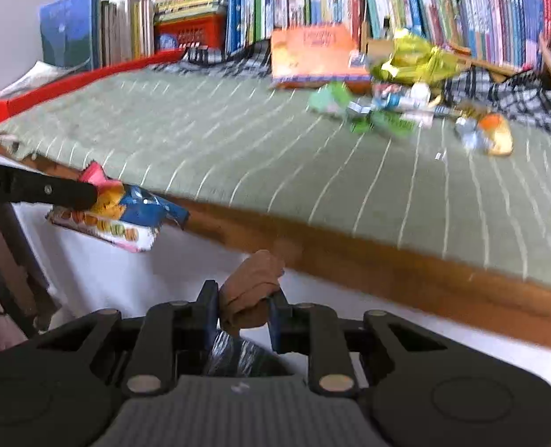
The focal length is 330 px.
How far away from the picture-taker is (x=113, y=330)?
0.08 metres

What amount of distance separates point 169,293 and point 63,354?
399 millimetres

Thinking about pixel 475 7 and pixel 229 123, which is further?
pixel 475 7

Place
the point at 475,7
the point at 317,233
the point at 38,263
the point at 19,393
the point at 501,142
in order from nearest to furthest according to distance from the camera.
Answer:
the point at 19,393 < the point at 317,233 < the point at 501,142 < the point at 475,7 < the point at 38,263

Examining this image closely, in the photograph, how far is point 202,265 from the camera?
36.0cm

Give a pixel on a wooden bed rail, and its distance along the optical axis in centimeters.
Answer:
(422,277), 19.1 centimeters

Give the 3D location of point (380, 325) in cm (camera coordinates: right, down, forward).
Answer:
(2.9, 2.8, 8.3)

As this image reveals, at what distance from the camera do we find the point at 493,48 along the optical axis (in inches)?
20.94

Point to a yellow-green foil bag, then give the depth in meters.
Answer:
[414,59], 0.391 meters

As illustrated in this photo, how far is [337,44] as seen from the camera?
15.90 inches

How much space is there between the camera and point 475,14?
1.667 feet

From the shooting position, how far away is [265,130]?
1.101 ft

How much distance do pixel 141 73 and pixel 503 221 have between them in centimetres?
67.8

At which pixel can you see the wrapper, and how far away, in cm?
(121, 220), 20.1 cm

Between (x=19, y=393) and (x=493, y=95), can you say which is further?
(x=493, y=95)

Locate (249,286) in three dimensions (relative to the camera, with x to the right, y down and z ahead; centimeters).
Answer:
(-1.0, 2.4, 12.2)

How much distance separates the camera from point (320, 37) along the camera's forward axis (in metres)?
0.41

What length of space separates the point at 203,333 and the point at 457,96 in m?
0.64

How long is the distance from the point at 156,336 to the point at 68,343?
0.02 meters

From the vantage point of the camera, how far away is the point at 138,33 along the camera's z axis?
73.7 cm
